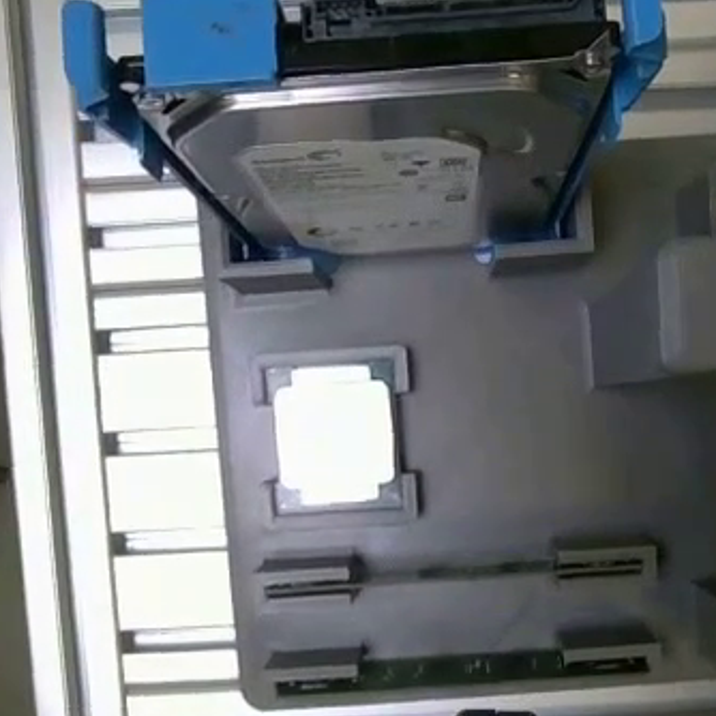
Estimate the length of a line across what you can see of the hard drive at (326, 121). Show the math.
Physical size ≈ 11.3 cm
Opposite edges: (118, 135), (633, 101)
Size in the image = √((633 − 118)² + (135 − 101)²) = 516 px
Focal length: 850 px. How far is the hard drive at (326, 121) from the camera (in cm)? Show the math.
Depth = focal length × physical size ÷ size in the image = 850 × 11.3 ÷ 516 = 18.6 cm
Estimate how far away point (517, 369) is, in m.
0.319
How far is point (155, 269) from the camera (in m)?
0.326
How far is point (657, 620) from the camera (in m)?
0.325
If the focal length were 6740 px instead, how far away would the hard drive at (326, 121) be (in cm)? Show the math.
Depth = focal length × physical size ÷ size in the image = 6740 × 11.3 ÷ 516 = 147.6 cm
